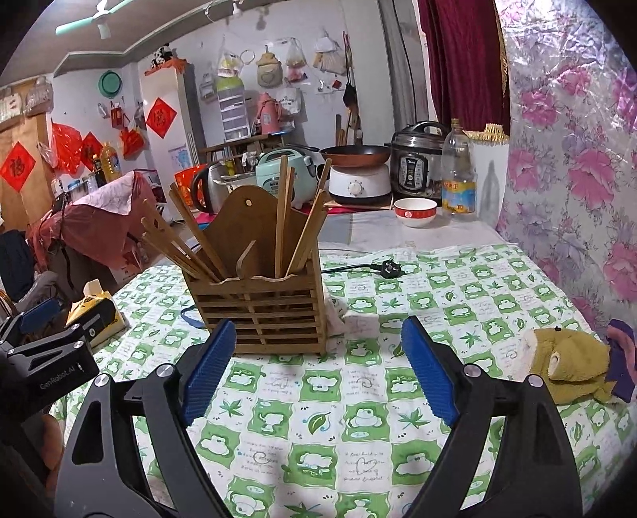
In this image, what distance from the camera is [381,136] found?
6.443 feet

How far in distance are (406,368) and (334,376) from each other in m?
0.080

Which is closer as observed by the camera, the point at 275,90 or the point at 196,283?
the point at 196,283

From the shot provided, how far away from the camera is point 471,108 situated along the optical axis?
1.974 feet

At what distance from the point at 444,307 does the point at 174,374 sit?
0.340 metres

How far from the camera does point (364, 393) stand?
0.218 metres

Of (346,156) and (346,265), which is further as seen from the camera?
(346,156)

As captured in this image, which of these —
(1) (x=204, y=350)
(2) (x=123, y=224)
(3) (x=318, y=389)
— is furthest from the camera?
(2) (x=123, y=224)

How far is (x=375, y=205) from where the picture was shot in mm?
806

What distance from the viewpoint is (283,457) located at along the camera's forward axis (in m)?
0.163

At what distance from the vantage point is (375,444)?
0.164m

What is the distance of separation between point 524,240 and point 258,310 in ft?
2.086

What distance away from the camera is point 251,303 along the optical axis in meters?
0.247

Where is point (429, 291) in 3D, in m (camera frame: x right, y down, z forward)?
(0.174, 0.056, 0.356)

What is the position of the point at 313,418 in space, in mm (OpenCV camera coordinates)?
(-5, 159, 200)

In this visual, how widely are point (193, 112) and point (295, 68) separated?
3.660 feet

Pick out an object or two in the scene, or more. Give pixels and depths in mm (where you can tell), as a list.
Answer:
- power cord (390,269)
- yellow plush toy (565,358)
- white cloth (337,320): 324 mm

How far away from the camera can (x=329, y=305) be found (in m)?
0.329
